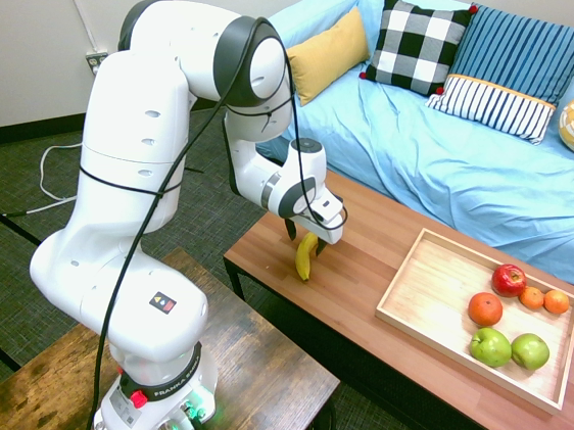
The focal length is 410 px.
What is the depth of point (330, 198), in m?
0.972
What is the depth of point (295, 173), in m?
0.848
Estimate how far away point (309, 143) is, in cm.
88.5
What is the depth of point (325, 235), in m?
1.006
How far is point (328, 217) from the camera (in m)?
0.942
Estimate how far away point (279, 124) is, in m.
0.649
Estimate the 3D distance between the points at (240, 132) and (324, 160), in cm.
23.2
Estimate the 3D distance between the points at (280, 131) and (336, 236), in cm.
40.4
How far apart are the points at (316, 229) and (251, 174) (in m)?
0.245
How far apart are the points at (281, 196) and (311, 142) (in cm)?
14.2
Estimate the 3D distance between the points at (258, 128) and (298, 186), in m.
0.207
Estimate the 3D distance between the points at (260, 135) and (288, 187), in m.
0.184
